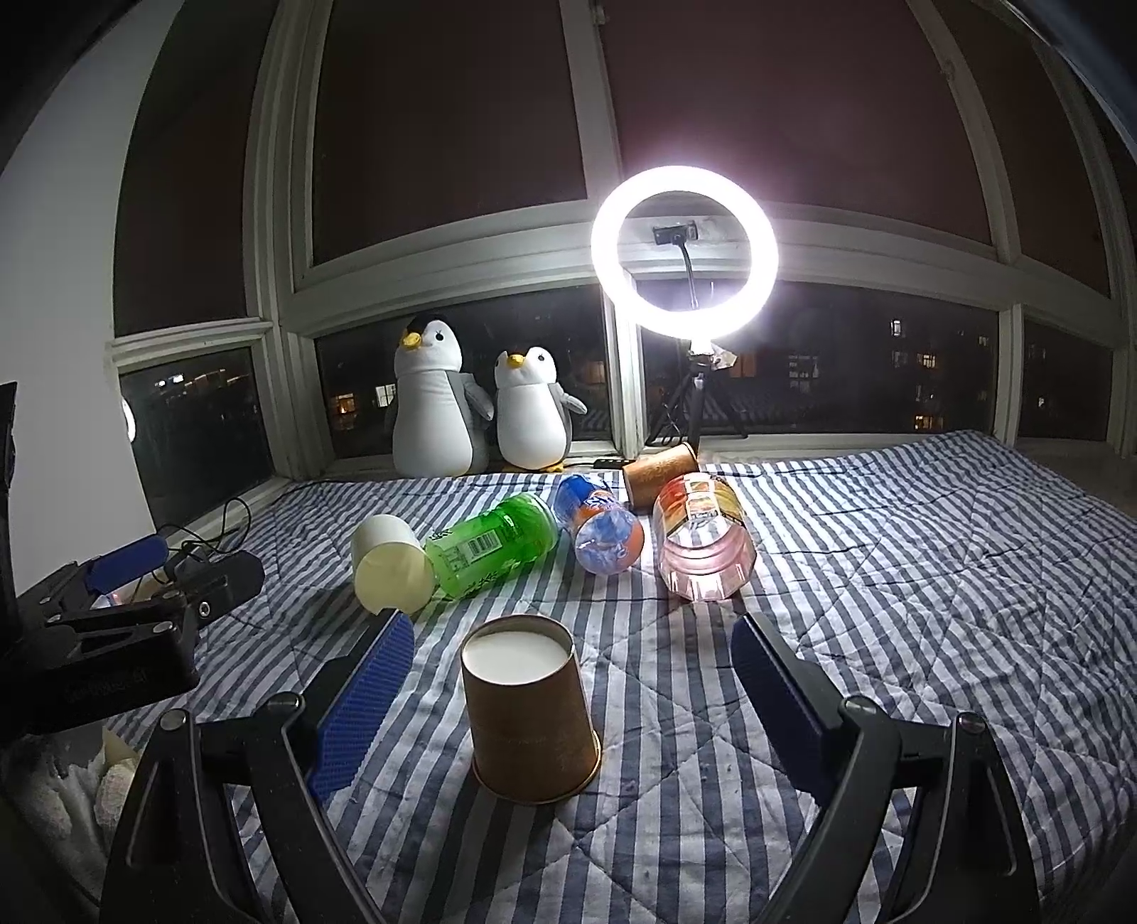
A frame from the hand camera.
- Is the claim 'the brown paper cup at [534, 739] is nearer the camera than the green plastic bottle at [487, 546]' true?
Options: yes | no
- yes
- Comparing closeness to the camera, which of these claims is a mistake: the brown paper cup is nearer or the green plastic bottle at [487, 546] is nearer?
Options: the green plastic bottle is nearer | the brown paper cup is nearer
- the green plastic bottle is nearer
- If you scatter-plot the objects' pixel coordinates on matplotlib's default y-up axes without inverting them, which of the brown paper cup or the green plastic bottle at [487, 546] is plotted lower?
Options: the green plastic bottle | the brown paper cup
- the green plastic bottle
